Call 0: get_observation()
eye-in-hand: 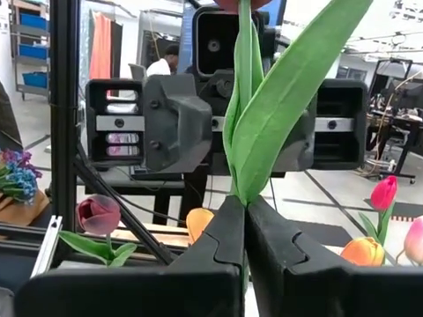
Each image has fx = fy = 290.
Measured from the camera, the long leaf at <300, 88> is 95 mm away.
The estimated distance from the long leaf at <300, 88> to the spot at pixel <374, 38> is 5847 mm.
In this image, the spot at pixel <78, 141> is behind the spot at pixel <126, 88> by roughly 330 mm.
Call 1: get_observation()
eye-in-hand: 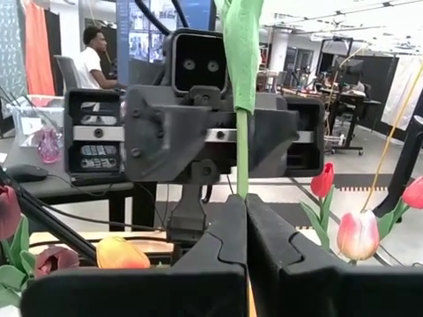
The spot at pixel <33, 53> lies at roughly 3838 mm from the camera.
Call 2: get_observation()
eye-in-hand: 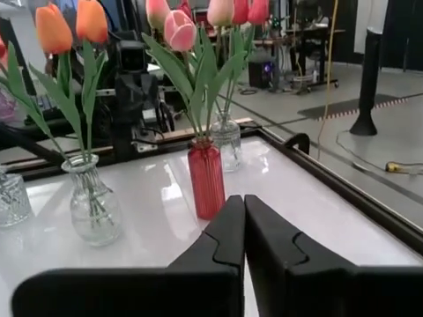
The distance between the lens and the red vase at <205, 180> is 443 mm.
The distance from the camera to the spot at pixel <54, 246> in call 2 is 454 mm.
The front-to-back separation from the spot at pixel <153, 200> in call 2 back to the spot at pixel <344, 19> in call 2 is 4639 mm.
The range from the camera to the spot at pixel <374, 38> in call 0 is 4825 mm.
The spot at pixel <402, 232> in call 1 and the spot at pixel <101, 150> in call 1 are 3064 mm apart.
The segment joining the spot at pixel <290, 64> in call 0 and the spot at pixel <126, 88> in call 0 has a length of 126 mm.
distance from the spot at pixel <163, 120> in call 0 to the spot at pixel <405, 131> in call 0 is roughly 5155 mm
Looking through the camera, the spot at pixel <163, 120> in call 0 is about 175 mm away.
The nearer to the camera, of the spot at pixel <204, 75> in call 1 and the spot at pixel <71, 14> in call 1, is the spot at pixel <204, 75> in call 1.
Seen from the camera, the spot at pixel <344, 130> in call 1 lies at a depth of 4966 mm.
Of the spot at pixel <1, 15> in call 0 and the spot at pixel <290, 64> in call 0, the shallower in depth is the spot at pixel <290, 64> in call 0.
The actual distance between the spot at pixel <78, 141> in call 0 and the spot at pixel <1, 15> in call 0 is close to 4587 mm.
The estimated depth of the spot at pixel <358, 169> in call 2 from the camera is 2281 mm.
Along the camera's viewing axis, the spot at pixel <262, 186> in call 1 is 3263 mm out.
